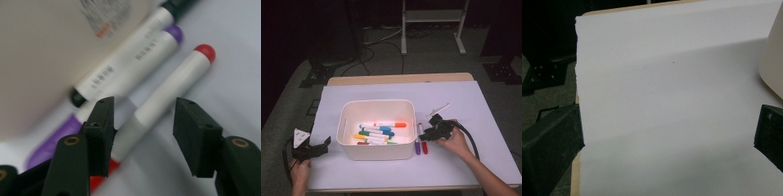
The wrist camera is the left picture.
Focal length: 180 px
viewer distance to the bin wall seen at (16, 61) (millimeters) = 73
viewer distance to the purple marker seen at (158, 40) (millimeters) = 113
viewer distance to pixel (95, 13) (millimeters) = 84
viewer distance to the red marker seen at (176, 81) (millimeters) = 106
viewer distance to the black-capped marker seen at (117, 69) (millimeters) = 114
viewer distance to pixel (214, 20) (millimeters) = 124
